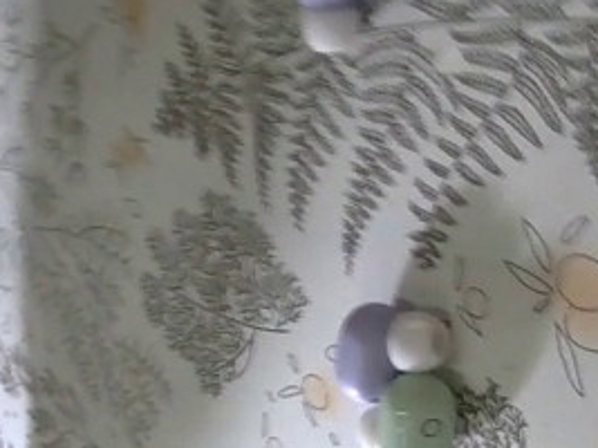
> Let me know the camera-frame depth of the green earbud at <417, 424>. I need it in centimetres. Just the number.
17
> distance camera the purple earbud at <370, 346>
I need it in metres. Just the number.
0.18
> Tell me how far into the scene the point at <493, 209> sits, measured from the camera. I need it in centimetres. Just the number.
17
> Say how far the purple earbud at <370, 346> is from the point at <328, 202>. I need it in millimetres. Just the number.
37
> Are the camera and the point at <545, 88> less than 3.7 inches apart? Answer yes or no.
no
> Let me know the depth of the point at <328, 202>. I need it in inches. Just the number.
8
